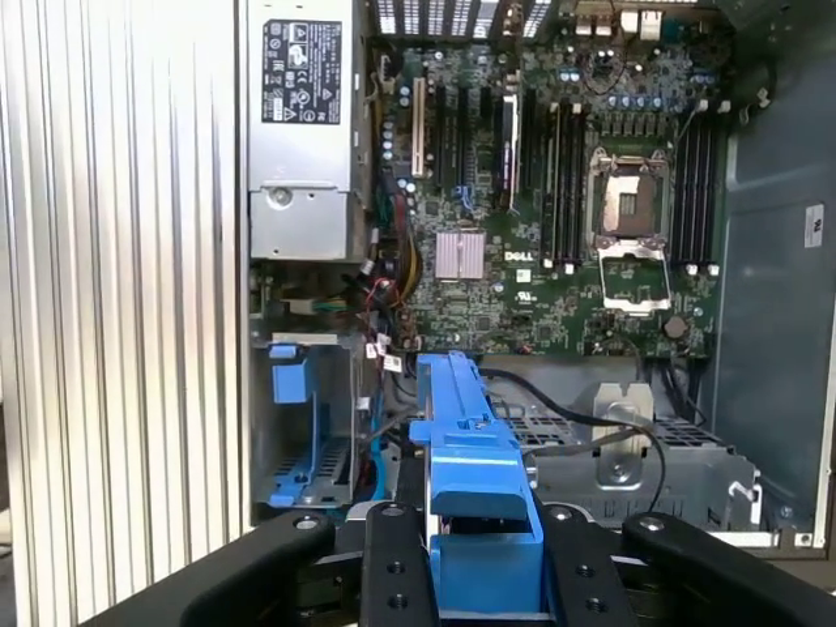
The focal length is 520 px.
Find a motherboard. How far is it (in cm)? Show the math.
Location: (555, 166)
Edges: (550, 353), (555, 29)
Size in pixels = sqrt((555 - 550)^2 + (353 - 29)^2) = 324 px
Physical size ≈ 30.1 cm
Distance = focal length * physical size / size in pixels = 520 * 30.1 / 324 = 48.3 cm
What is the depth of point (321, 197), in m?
0.342
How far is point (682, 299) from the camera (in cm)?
50.0
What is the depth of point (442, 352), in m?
0.496
